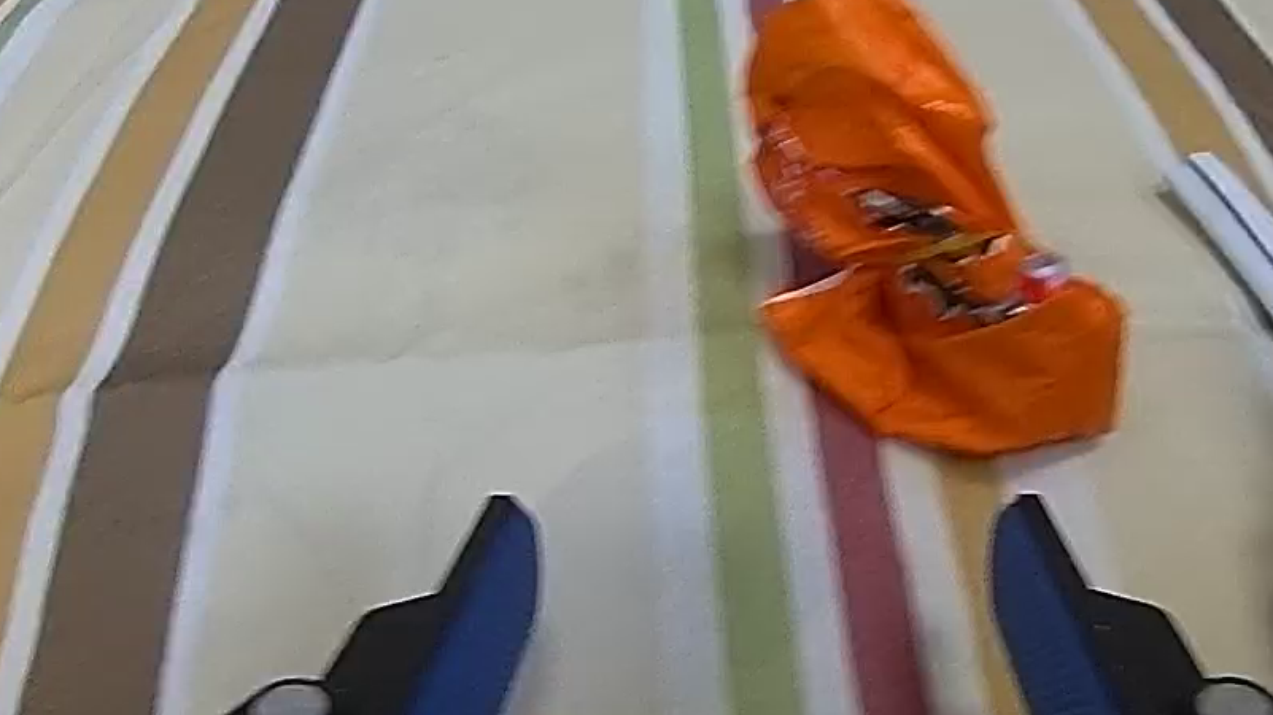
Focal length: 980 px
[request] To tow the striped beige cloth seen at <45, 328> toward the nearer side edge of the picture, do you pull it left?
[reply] Yes
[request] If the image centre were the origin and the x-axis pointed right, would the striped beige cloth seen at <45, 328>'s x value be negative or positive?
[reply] Negative
